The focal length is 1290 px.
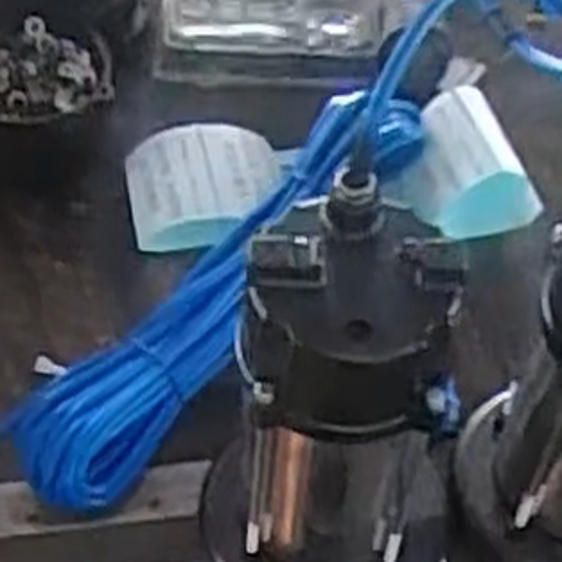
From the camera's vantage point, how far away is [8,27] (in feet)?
2.978

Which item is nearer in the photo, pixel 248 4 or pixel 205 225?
pixel 205 225

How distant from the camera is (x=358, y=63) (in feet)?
3.133

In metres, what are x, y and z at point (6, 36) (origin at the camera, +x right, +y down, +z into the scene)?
(-0.189, -0.167, 0.898)

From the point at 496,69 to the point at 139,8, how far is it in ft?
0.842

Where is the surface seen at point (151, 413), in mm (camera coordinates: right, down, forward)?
(-75, 77, 743)

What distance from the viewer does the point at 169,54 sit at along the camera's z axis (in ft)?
3.076

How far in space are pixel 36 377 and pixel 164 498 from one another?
4.66 inches

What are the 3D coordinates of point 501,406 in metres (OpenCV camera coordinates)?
(0.123, 0.071, 0.733)

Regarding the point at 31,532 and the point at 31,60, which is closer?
the point at 31,532

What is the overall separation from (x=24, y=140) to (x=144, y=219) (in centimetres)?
9.3

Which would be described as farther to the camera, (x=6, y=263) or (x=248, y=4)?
(x=248, y=4)

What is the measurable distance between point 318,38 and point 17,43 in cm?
21.4

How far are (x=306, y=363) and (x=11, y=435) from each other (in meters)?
0.267

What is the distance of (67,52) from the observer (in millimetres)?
898

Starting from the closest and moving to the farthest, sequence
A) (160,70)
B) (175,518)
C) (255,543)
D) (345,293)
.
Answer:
1. (345,293)
2. (255,543)
3. (175,518)
4. (160,70)

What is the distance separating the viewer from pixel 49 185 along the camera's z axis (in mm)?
853

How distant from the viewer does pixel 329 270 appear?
1.816 ft

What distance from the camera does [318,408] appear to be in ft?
1.849

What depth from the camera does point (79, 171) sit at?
2.790 ft

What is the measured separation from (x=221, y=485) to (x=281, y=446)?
0.653 ft

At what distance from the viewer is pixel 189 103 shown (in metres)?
0.963

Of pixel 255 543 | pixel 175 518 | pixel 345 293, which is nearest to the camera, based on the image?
pixel 345 293
